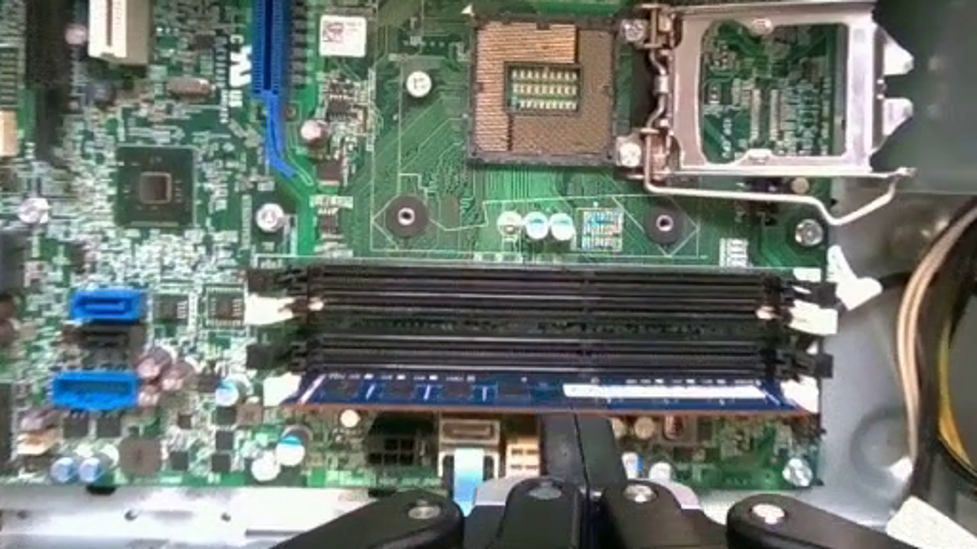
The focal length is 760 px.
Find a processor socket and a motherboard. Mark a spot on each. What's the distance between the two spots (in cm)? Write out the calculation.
Processor socket: at (537, 96), depth ≈ 21.7 cm
Motherboard: at (386, 176), depth ≈ 21.6 cm
Gap in the image plane ≈ 4.9 cm
Depth gap = 21.7 − 21.6 = 0.1 cm
Straight-line distance = √(gap in the image plane² + depth gap²) = √(4.9² + 0.1²) = 4.9 cm
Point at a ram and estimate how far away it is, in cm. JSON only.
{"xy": [540, 391], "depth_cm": 20.4}
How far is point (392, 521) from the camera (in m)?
0.104
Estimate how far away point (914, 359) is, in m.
0.229
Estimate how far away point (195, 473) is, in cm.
21.8
